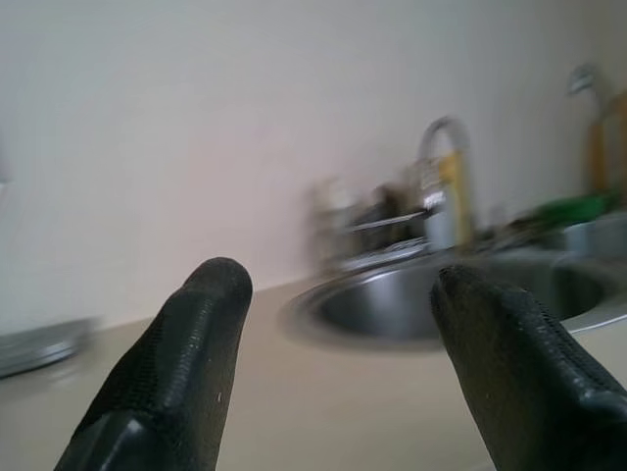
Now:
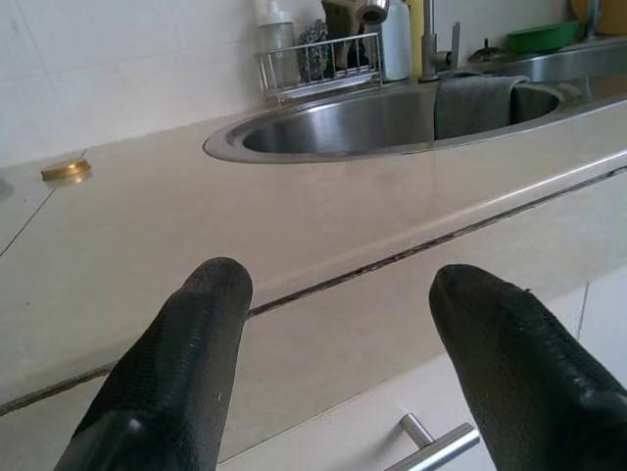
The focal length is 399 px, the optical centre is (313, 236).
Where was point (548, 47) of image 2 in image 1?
[580, 219]
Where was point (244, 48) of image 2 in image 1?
[308, 227]
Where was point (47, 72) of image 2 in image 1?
[147, 251]
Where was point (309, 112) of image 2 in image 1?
[365, 282]
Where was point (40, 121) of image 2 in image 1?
[134, 290]
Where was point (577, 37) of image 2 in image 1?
[606, 208]
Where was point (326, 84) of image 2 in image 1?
[381, 256]
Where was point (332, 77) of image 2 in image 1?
[385, 249]
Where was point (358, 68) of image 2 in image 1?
[409, 240]
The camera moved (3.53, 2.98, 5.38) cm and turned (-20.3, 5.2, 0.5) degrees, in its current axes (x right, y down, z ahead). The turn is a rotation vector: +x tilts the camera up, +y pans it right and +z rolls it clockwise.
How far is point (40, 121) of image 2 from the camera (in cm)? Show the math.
Same point in image 1: (134, 290)
Lens distortion: small
With the camera's turn undone = (134, 290) rotated by (20.3, -5.2, -0.5) degrees = (85, 148)
Shift in x = 85 - 40 = 45 px
Pixels from centre = 85 - 313 = -228 px
Depth = (focal length * move right - pixels from centre * move ahead) / shift = (399 * 3.53 - (-228) * 5.38) / 45 = (1408.47 - (-1226.64)) / 45 = 2635.11 / 45 = 58.6 cm
